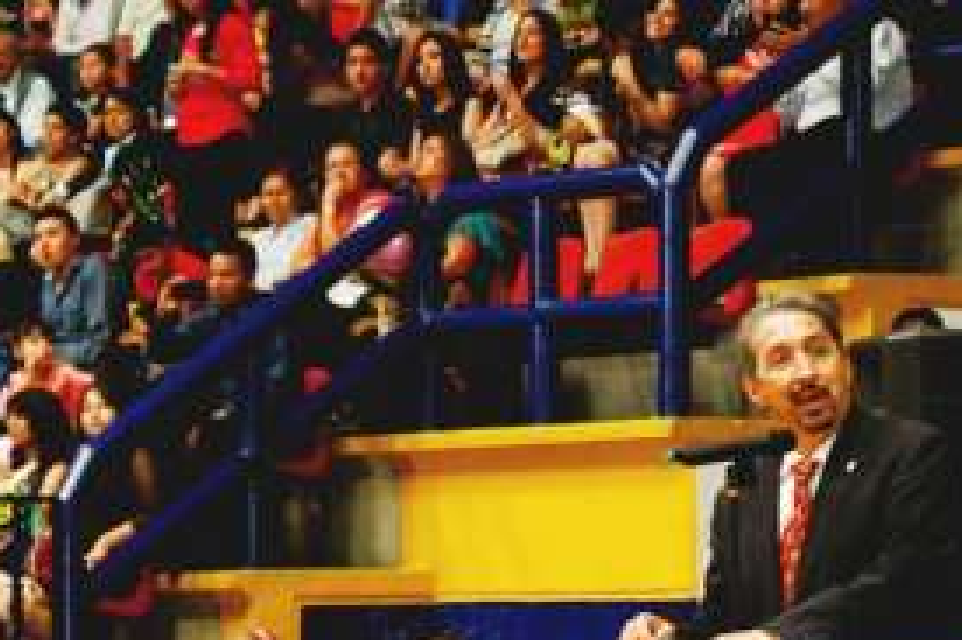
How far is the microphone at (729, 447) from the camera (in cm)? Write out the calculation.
Opposite edges: (672, 461), (791, 441)
Actual size parallel to the image plane ≈ 18.6 cm
Size in the image = √((791 − 672)² + (461 − 441)²) = 121 px
Focal length ≈ 4060 px
Distance = focal length × actual size ÷ size in the image = 4060 × 18.6 ÷ 121 = 624.1 cm
